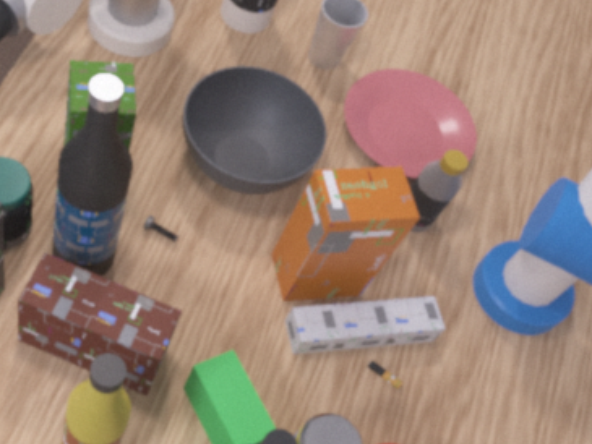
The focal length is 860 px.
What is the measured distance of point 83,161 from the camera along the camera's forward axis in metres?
0.822

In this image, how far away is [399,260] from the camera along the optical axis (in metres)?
1.135

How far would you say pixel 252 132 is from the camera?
1.173 metres

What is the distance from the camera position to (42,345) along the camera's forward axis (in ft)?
3.004

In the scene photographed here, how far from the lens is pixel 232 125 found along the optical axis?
1168 mm

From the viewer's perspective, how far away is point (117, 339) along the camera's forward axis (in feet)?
2.791

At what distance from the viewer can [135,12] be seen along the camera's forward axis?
1.156m

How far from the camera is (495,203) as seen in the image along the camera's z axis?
1.232 m

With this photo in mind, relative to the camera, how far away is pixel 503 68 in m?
1.382
